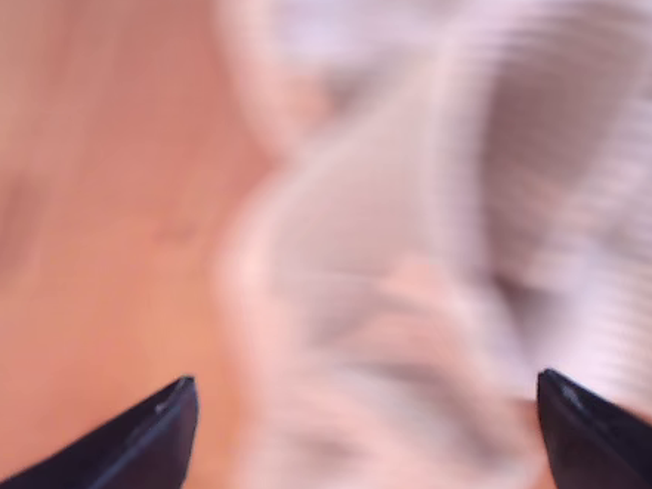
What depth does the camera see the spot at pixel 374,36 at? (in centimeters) 17.0
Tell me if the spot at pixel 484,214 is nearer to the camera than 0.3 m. Yep
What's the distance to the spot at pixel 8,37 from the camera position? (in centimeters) 20.2
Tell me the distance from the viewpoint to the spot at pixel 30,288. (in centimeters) 21.2
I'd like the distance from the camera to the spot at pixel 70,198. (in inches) 8.0
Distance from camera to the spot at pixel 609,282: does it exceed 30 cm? Nope
